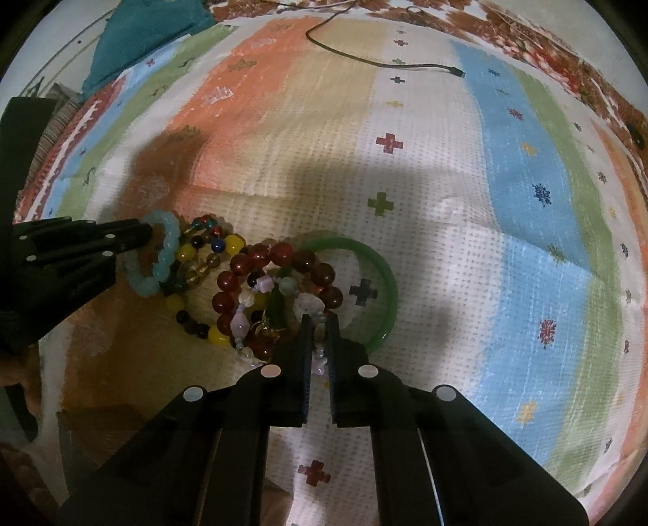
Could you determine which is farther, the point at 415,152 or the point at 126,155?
the point at 126,155

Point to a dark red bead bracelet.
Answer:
(242,263)

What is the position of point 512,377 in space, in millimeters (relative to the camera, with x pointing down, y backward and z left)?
(72, -112, -121)

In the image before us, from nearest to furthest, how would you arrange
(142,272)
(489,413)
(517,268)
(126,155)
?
(489,413)
(517,268)
(142,272)
(126,155)

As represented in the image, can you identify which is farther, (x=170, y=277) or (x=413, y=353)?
(x=170, y=277)

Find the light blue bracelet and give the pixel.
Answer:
[163,253]

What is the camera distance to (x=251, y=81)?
212mm

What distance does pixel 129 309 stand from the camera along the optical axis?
14.1 centimetres

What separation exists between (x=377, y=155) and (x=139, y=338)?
215 mm

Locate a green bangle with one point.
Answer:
(389, 282)

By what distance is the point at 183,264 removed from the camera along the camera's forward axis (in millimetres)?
153

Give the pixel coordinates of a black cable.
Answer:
(457,71)

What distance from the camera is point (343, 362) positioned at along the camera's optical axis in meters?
0.086

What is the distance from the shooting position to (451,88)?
0.632 ft

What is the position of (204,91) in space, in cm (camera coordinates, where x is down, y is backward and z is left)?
(-20.3, -21.5, 13.8)

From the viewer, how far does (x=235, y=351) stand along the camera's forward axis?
0.134 meters

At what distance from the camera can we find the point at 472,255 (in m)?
0.133

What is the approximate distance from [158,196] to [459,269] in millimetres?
232

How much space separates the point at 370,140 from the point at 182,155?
0.530ft

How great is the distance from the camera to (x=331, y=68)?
210 millimetres

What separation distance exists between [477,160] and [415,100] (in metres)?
0.084
